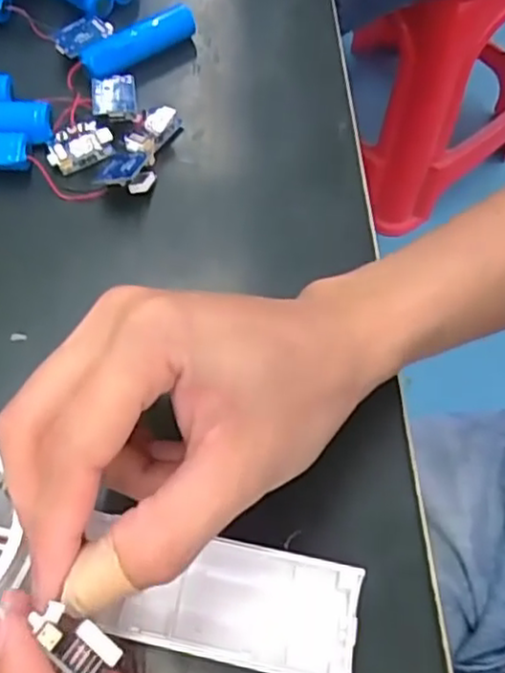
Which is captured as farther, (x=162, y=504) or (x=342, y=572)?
(x=342, y=572)

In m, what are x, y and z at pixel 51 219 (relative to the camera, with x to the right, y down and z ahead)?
(-0.096, -0.056, 0.318)

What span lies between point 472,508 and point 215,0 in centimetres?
32.4

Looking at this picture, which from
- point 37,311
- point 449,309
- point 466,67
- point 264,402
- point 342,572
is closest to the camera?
point 264,402

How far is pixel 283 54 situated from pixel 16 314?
0.680ft

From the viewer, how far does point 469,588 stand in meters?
0.387

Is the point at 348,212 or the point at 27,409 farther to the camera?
the point at 348,212

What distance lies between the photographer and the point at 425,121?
3.304 feet

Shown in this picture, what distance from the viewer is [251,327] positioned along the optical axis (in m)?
0.207

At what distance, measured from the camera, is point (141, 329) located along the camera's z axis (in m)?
0.190

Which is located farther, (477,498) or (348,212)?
(477,498)

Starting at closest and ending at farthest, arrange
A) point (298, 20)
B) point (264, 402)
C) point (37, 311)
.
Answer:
point (264, 402)
point (37, 311)
point (298, 20)

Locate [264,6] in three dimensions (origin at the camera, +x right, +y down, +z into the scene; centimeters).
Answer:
(0.7, -19.6, 38.9)

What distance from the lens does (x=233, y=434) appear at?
0.201m

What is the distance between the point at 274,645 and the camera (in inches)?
8.93

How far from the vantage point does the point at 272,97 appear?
360mm

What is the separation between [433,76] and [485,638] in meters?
0.767

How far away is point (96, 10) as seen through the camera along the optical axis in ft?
1.195

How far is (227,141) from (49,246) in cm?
10.6

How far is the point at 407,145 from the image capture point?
103.6 centimetres

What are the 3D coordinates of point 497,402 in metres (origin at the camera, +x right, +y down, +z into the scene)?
(0.166, 0.043, 0.484)

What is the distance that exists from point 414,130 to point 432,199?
0.570ft

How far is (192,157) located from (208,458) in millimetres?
192
